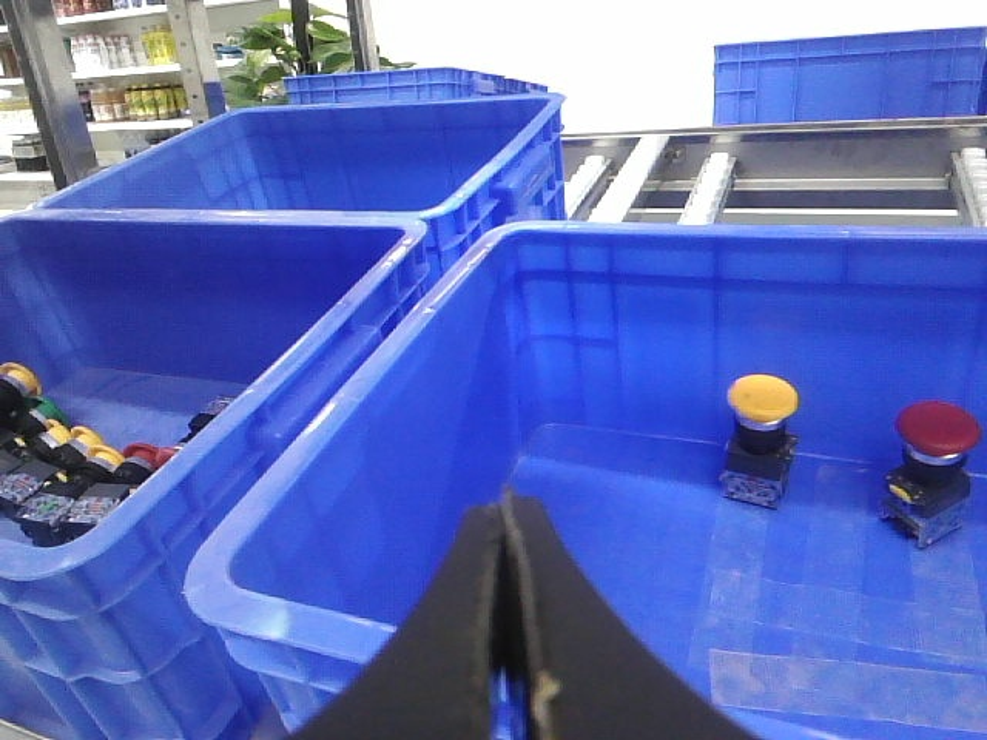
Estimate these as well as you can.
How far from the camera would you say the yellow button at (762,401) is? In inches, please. 16.3 inches.
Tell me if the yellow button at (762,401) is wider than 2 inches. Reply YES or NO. NO.
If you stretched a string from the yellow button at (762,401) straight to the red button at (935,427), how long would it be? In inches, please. 3.2 inches.
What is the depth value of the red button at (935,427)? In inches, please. 14.9 inches.
